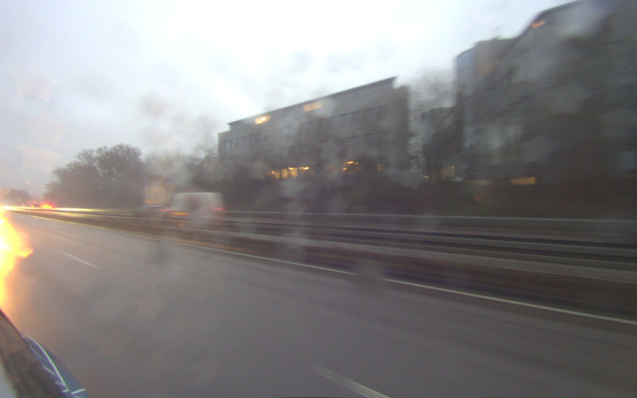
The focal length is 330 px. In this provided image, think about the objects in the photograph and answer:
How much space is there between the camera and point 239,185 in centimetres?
4410

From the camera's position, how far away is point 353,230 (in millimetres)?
9139

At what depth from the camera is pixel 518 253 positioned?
19.5 feet

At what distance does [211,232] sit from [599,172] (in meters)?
23.9

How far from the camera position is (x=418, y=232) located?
7551 mm

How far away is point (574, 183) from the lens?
24.4 metres

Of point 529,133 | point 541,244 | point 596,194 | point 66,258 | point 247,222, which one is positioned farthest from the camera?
point 529,133

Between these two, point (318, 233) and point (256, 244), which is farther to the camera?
point (256, 244)

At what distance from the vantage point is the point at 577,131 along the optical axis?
21.4 m

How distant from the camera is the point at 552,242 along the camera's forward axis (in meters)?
6.10

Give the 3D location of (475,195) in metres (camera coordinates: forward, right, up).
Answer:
(24.41, 11.91, 0.20)

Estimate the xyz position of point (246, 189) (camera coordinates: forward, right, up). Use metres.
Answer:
(46.10, -9.43, 1.17)

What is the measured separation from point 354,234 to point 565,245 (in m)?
4.26

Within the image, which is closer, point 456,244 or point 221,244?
point 456,244

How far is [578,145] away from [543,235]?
68.4ft

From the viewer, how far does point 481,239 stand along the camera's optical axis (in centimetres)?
633

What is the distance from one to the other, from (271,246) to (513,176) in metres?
24.6

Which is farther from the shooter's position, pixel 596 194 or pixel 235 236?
pixel 596 194

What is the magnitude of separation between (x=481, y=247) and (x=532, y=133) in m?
24.4

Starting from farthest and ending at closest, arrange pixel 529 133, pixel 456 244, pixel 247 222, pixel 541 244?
1. pixel 529 133
2. pixel 247 222
3. pixel 456 244
4. pixel 541 244

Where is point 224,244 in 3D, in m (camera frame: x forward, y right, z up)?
(11.90, -3.22, -1.64)

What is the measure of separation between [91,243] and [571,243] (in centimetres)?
1504

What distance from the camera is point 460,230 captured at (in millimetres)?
7340
